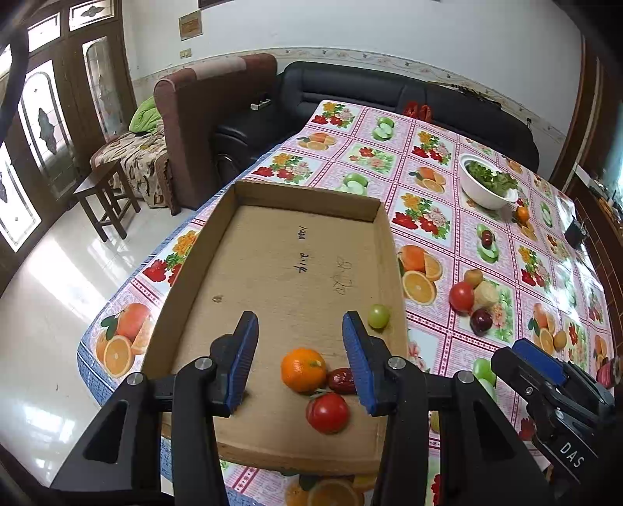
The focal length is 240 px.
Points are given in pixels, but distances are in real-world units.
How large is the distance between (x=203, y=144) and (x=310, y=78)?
2.729 ft

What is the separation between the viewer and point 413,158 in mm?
449

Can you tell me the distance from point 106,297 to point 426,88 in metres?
2.35

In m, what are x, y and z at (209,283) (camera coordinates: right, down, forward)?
(-0.098, 0.030, 0.248)

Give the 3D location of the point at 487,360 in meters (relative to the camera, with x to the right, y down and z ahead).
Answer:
(0.214, 0.120, 0.191)

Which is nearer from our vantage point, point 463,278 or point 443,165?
point 463,278

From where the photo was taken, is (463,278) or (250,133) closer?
(463,278)

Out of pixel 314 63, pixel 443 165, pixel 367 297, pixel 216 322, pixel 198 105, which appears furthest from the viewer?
pixel 314 63

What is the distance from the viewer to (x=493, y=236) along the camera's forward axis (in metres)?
0.31

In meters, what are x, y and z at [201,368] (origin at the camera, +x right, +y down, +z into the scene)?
(-0.034, 0.039, 0.072)

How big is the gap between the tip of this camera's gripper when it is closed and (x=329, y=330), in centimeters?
10.0

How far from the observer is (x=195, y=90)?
37.95 inches

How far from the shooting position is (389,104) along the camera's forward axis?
118.9 centimetres

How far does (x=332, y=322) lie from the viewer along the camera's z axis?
0.738 feet

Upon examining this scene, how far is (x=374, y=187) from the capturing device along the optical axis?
14.96 inches

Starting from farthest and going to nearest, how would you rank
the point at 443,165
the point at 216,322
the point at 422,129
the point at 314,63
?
the point at 314,63, the point at 422,129, the point at 443,165, the point at 216,322

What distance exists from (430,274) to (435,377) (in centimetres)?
23.1

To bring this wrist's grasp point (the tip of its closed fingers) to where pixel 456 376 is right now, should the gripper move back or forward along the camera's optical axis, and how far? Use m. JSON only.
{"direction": "back", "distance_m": 0.066}

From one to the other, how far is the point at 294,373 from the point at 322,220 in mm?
209

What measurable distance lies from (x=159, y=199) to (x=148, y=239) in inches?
12.94

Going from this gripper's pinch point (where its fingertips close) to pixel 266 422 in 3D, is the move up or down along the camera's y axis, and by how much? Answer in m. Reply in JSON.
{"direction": "down", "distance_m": 0.102}

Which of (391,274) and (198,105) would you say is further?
(198,105)

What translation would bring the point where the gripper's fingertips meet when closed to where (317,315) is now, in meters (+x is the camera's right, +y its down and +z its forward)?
(0.017, 0.024, 0.098)

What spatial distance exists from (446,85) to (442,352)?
171.6 cm

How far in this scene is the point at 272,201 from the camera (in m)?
0.33

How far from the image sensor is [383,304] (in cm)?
23.5

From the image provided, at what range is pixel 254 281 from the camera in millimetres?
252
